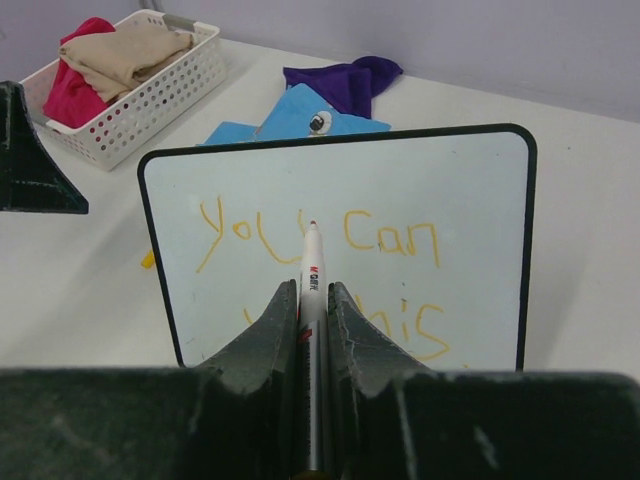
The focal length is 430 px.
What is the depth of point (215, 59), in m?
0.71
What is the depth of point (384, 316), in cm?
34.5
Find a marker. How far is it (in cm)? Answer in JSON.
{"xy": [313, 434], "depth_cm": 8.5}
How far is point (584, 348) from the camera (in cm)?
38.9
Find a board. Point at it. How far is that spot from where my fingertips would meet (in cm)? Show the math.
Where the fingertips would meet: at (314, 290), depth: about 15.0 cm
Board: at (416, 195), depth: about 31.2 cm
Ahead = object depth - fingertip depth = 31.2 - 15.0 = 16.2 cm
Right of the fingertips: about 7.2 cm
Down from the fingertips: about -5.0 cm
Total distance = sqrt(ahead^2 + right^2 + down^2) = sqrt(16.2^2 + 7.2^2 + (-5.0)^2) = 18.4 cm
